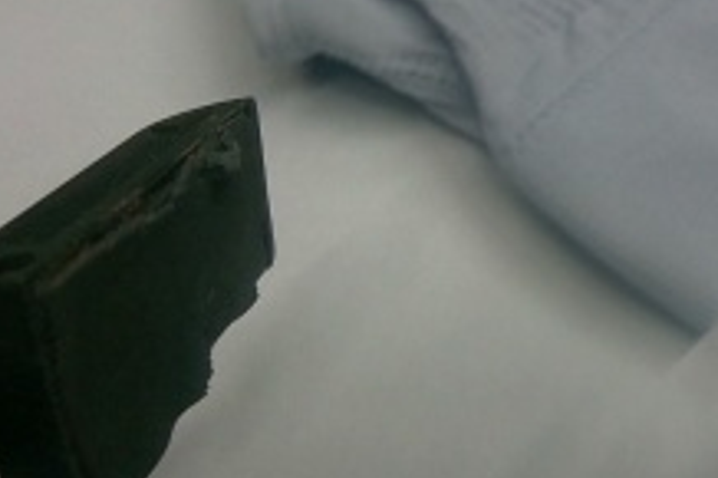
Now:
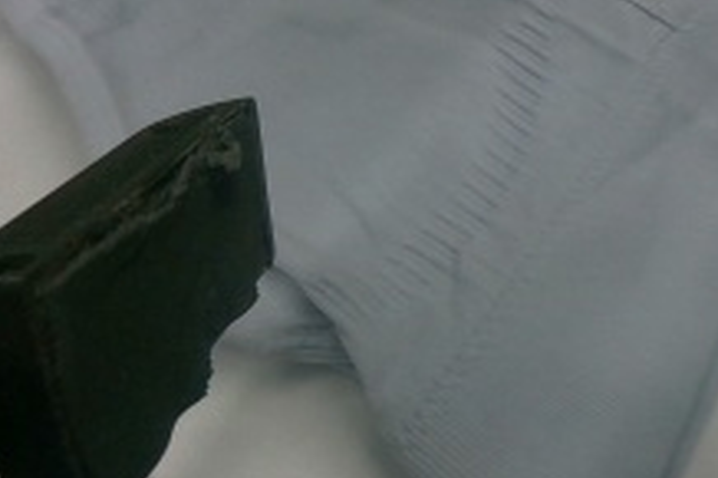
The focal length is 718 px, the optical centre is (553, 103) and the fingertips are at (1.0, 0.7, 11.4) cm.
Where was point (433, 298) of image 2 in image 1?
[548, 43]
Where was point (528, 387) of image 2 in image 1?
[634, 134]
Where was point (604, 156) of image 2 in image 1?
out of view
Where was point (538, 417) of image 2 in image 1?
[642, 162]
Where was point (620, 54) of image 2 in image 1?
out of view
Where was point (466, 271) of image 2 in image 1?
[580, 30]
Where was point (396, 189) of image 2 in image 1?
out of view
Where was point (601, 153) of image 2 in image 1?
out of view
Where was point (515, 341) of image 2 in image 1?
[624, 93]
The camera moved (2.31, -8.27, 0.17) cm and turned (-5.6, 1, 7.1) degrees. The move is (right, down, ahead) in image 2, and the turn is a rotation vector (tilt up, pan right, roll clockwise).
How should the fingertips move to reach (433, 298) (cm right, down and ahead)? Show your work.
Same point in image 1: (548, 43)
Lens distortion: small
With the camera's turn undone = (548, 43) rotated by (5.6, -1, -7.1) degrees = (523, -26)
Shift in y = -26 - 298 = -324 px
Pixels from centre = -26 - 103 = -129 px
Depth = (focal length × move down - pixels from centre × move ahead) / shift = (718 × (-8.27) - (-129) × 0.17) / (-324) = (-5937.86 - (-21.93)) / (-324) = -5915.93 / (-324) = 18.3 cm
Right of the camera = (x - centre x) × depth / focal length = (433 - 553) × 18.3 / 718 = -3.1 cm
Down from the camera = (y - centre y) × depth / focal length = (298 - 103) × 18.3 / 718 = 5.0 cm
From the fingertips = (right, down, depth) - fingertips = (-3.1, 5.0, 18.3) - (1.0, 0.7, 11.4) = (-4.1, 4.3, 6.9) cm
If I closed now, would that point be between the fingertips? no
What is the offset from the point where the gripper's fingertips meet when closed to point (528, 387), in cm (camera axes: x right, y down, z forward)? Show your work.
Same point in image 1: (634, 134)
Lens distortion: small
With the camera's turn undone = (634, 134) rotated by (5.6, -1, -7.1) degrees = (620, 54)
Shift in y = 54 - 387 = -333 px
Pixels from centre = 54 - 103 = -49 px
Depth = (focal length × move down - pixels from centre × move ahead) / shift = (718 × (-8.27) - (-49) × 0.17) / (-333) = (-5937.86 - (-8.33)) / (-333) = -5929.53 / (-333) = 17.8 cm
Right of the camera = (x - centre x) × depth / focal length = (528 - 553) × 17.8 / 718 = -0.6 cm
Down from the camera = (y - centre y) × depth / focal length = (387 - 103) × 17.8 / 718 = 7.0 cm
From the fingertips = (right, down, depth) - fingertips = (-0.6, 7.0, 17.8) - (1.0, 0.7, 11.4) = (-1.6, 6.3, 6.4) cm
If I closed now, would that point be between the fingertips? no
